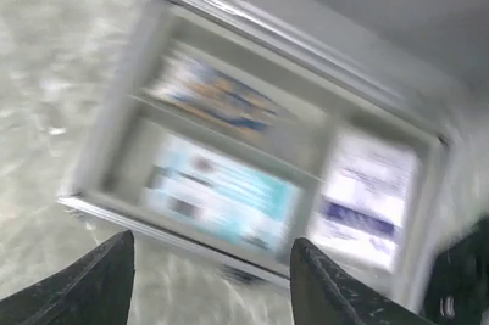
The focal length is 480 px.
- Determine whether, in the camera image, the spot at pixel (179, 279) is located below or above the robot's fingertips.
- below
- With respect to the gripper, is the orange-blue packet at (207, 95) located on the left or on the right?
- left
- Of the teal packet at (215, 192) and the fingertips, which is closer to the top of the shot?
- the teal packet at (215, 192)
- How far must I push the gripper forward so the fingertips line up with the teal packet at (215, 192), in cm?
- 13.0 centimetres
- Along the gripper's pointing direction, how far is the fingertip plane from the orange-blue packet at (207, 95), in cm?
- 18.3 centimetres
